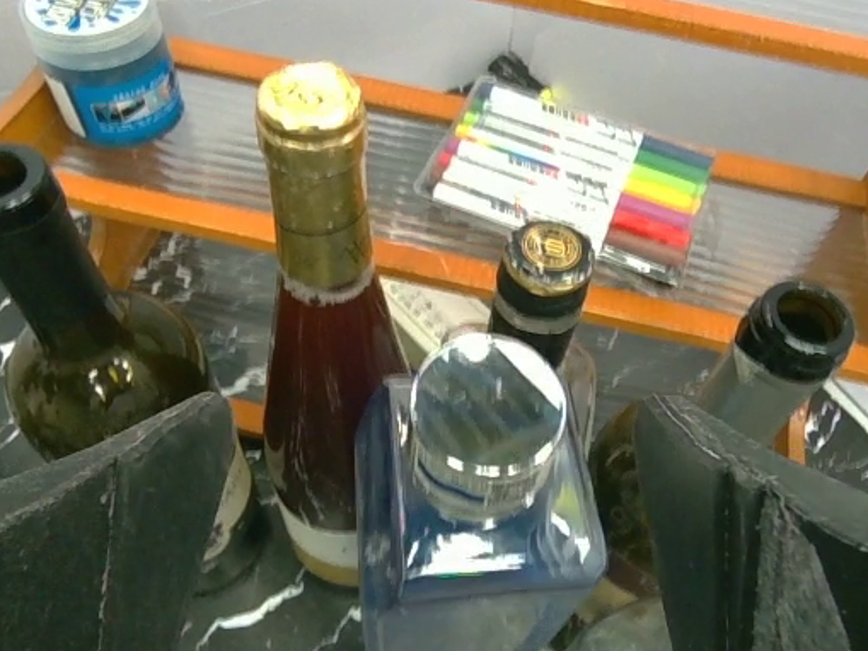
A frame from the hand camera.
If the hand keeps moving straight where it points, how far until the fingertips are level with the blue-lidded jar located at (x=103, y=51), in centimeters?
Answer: About 25.3 cm along the axis.
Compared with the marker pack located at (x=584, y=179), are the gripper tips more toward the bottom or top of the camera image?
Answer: The gripper tips are closer to the bottom edge than the marker pack located at (x=584, y=179).
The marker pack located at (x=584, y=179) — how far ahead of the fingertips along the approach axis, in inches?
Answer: The marker pack located at (x=584, y=179) is 9.3 in ahead.
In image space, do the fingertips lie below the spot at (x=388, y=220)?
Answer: Yes.
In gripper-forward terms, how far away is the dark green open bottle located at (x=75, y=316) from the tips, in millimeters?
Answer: 79 mm in the pointing direction.
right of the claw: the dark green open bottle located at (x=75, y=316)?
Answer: No.
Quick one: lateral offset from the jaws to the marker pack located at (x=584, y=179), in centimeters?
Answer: Something like 7.1 cm right.
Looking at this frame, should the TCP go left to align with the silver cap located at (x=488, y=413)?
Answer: No.
